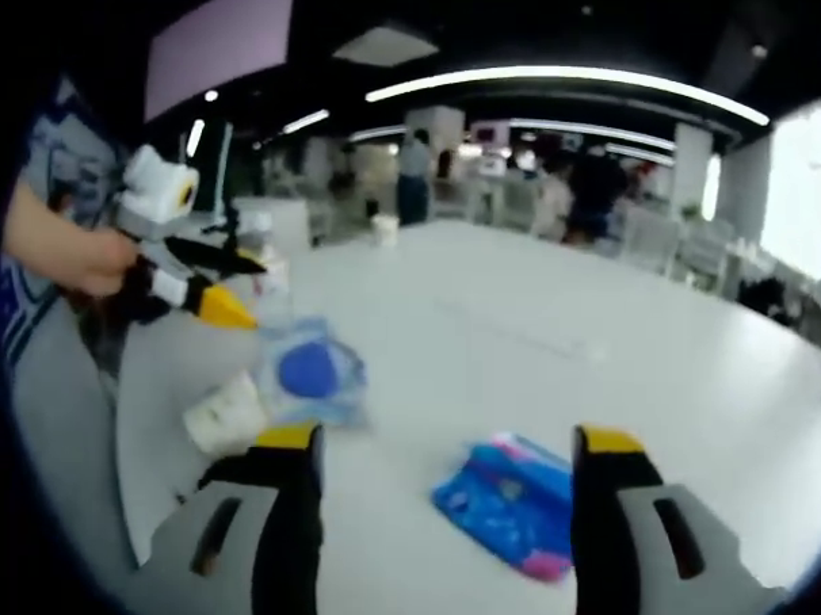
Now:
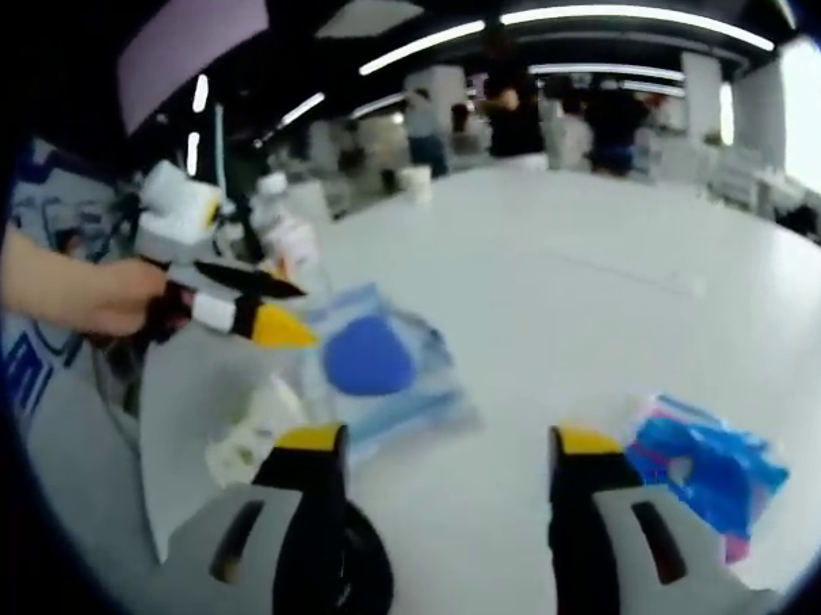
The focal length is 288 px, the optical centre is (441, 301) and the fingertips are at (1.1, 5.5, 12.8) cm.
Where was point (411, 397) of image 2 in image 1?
[330, 403]
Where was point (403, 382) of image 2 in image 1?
[328, 392]
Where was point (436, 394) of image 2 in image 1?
[349, 405]
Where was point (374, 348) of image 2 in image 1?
[314, 365]
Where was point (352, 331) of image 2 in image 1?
[302, 351]
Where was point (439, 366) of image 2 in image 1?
[357, 385]
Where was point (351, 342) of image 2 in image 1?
[300, 358]
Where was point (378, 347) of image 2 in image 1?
[317, 365]
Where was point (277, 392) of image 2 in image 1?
[242, 384]
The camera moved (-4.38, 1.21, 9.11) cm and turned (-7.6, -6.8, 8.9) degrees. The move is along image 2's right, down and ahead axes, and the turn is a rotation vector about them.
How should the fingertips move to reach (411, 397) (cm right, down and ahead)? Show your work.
Same point in image 1: (330, 403)
Lens distortion: too large to triangulate
Estimated depth: about 20.2 cm
Right of the camera: about -2.3 cm
Down from the camera: about 7.1 cm
Offset = (right, down, depth) - fingertips = (-2.3, 7.1, 20.2) - (1.1, 5.5, 12.8) = (-3.4, 1.6, 7.4) cm
Between the fingers? no
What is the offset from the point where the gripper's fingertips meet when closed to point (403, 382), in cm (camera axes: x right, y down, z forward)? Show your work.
Same point in image 1: (328, 392)
Lens distortion: too large to triangulate
Estimated depth: about 21.4 cm
Right of the camera: about -3.0 cm
Down from the camera: about 6.3 cm
Offset = (right, down, depth) - fingertips = (-3.0, 6.3, 21.4) - (1.1, 5.5, 12.8) = (-4.1, 0.8, 8.6) cm
Between the fingers? no
